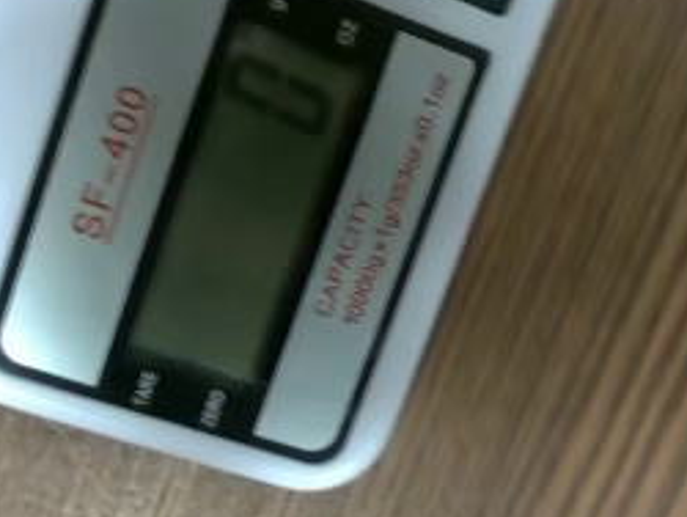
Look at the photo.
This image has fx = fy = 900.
Prompt: Scanning the photo from its right edge to its left, does the centre come after or before the display near [240, 237]?
[A] after
[B] before
Response: [B]

Prompt: The scale near [116, 213] should sit in the middle of the final image. Adding canvas is not allowed, only trimming: which side, right or left?
[A] right
[B] left
Response: [A]

Prompt: Imagine wiping the image blank with a sideways stroke beginning at the left border. Does the display near [240, 237] vanish ahead of the centre point?
[A] yes
[B] no
Response: [A]

